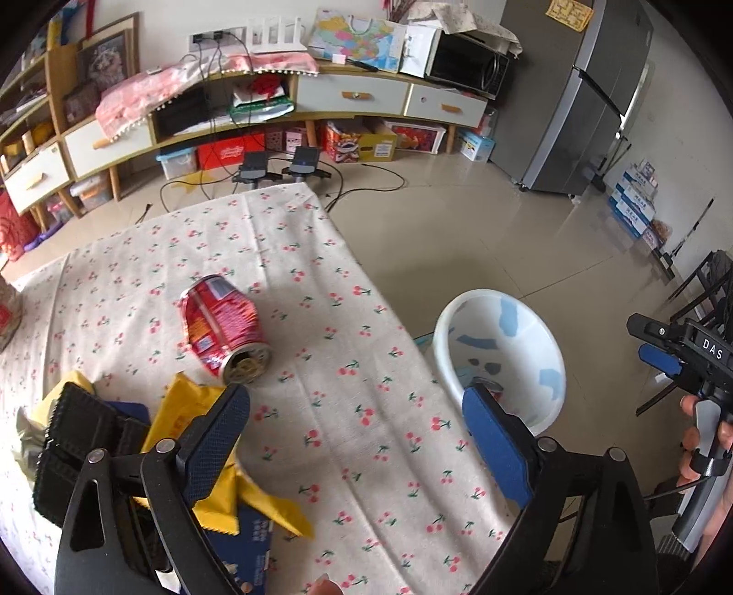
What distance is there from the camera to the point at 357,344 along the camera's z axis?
9.90 inches

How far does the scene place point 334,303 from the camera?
0.900 ft

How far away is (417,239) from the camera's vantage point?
866 mm

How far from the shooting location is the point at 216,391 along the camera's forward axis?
7.48 inches

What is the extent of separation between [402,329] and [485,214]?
40.12 inches

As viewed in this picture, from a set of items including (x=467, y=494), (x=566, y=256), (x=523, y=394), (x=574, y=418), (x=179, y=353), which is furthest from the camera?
(x=566, y=256)

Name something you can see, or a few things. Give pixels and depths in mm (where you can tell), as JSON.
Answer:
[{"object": "cherry-print tablecloth", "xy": [358, 440], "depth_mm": 201}, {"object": "low cabinet", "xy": [353, 93], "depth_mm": 886}, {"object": "fridge", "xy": [591, 95]}, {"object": "crushed red can", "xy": [222, 327], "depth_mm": 207}]

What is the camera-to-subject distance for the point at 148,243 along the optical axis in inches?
10.86

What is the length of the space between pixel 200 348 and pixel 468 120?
5.199 feet

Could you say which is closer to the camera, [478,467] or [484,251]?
[478,467]

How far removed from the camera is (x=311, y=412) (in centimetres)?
20.8

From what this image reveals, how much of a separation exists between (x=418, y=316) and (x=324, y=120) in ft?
3.025

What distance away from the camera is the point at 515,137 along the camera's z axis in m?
1.203

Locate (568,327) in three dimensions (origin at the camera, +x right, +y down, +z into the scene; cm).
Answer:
(73.7, 6.5, 78.1)

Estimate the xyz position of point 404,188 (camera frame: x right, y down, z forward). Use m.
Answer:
(0.184, -0.479, 1.040)

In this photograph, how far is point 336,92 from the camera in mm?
856

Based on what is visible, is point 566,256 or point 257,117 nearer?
point 257,117

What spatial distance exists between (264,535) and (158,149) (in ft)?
4.229
